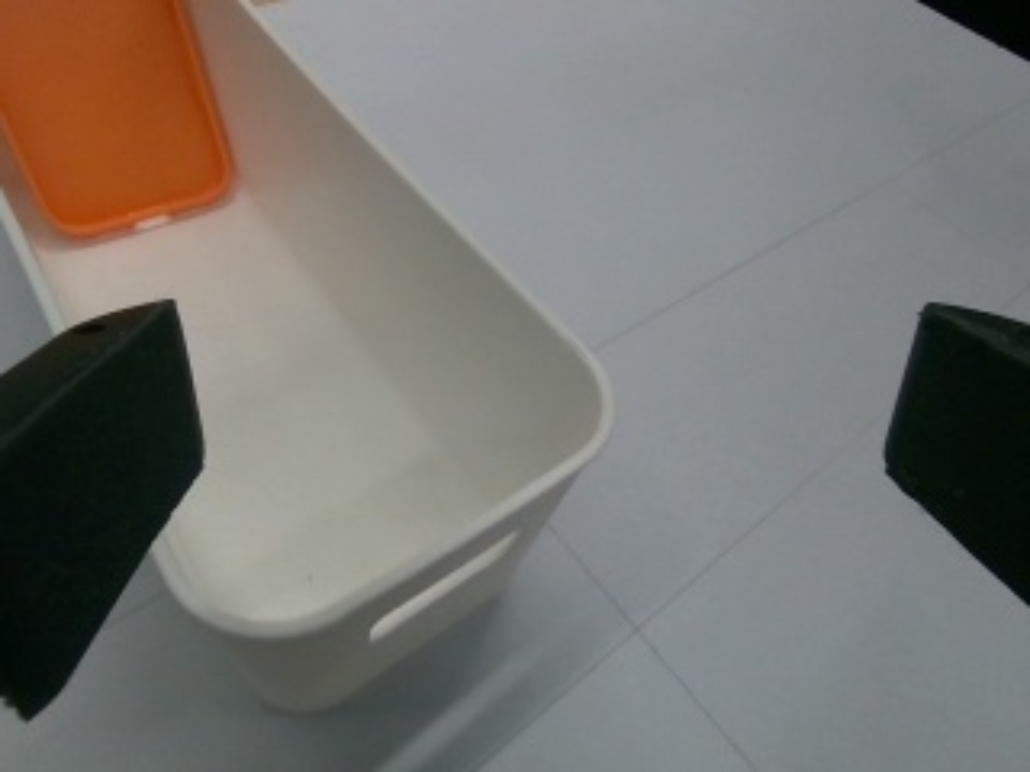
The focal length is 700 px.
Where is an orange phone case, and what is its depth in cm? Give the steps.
Pixel: (88, 69)
Edge pixels: (1, 124), (201, 64)
Span in the image = √((201 − 1)² + (124 − 64)²) = 209 px
Actual span ≈ 7.5 cm
Depth = focal length × actual span ÷ span in the image = 700 × 7.5 ÷ 209 = 25.1 cm
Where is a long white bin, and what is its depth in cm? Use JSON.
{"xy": [407, 406], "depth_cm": 25.0}
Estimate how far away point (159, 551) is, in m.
0.12
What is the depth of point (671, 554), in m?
0.24
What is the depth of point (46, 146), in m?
0.26
